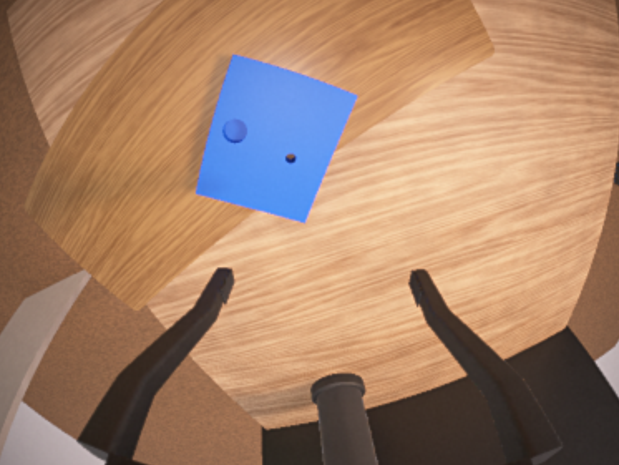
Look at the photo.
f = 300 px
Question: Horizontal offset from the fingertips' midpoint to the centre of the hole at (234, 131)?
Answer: Approximately 7 centimetres.

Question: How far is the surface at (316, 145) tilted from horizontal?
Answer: Approximately 0°.

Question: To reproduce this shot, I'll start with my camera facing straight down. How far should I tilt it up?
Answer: Approximately 30°.

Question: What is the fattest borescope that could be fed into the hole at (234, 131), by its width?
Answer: Approximately 2 centimetres.

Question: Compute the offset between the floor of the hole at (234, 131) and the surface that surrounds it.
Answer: Approximately 1 centimetre.

